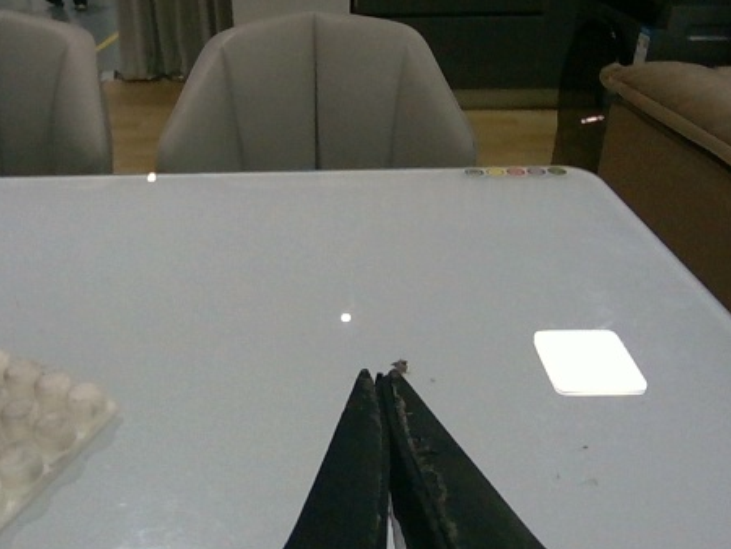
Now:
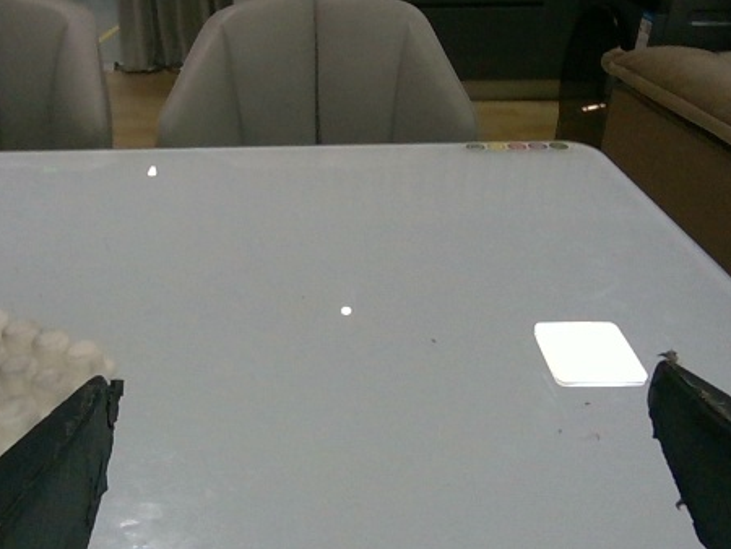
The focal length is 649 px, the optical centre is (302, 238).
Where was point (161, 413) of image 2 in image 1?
[162, 457]
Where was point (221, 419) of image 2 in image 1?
[221, 464]
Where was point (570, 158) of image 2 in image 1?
[568, 183]
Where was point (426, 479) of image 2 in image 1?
hidden
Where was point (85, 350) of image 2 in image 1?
[87, 392]
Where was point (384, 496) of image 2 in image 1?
hidden
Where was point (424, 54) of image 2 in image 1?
[423, 77]
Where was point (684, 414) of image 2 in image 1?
on the gripper
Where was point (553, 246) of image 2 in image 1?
[550, 278]
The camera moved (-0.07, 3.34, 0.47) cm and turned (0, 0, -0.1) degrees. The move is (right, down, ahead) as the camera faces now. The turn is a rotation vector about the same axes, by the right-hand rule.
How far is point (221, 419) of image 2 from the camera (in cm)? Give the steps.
In image 1: (221, 464)
Lens distortion: small
Corrected for the turn = (221, 464) rotated by (0, 0, 0.1) degrees = (221, 464)
Disparity in y = 464 - 419 = 45 px
Pixels from centre = 464 - 238 = 226 px
Depth = (focal length × move down - pixels from centre × move ahead) / disparity = (649 × 3.34 - 226 × 0.47) / 45 = (2167.66 - 106.22) / 45 = 2061.44 / 45 = 45.8 cm
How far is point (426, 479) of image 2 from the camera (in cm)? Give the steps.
In image 1: hidden, so can't triangulate
Depth ≈ 40.8 cm
